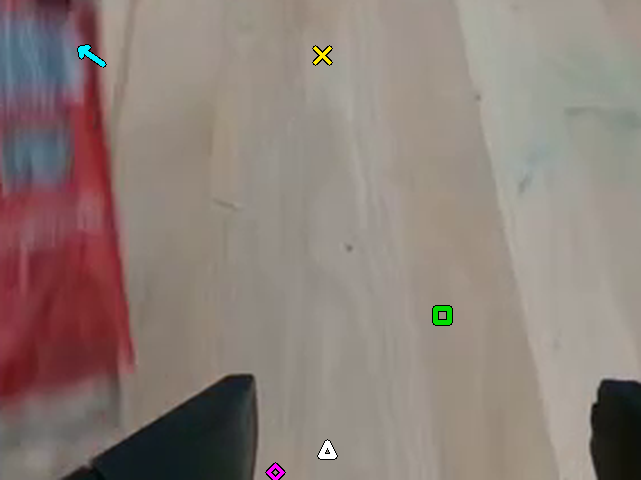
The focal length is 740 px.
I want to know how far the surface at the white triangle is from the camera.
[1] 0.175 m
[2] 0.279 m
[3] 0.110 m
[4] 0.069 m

[2] 0.279 m

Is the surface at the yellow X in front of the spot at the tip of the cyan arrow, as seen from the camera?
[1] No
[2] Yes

[1] No

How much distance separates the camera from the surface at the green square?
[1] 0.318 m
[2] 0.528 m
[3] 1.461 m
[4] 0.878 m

[1] 0.318 m

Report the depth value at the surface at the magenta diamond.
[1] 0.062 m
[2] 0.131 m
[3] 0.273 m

[3] 0.273 m

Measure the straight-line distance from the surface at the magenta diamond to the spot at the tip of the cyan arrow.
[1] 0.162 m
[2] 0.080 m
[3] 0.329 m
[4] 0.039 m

[1] 0.162 m

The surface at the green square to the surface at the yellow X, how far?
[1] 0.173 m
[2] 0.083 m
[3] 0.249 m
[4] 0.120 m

[1] 0.173 m

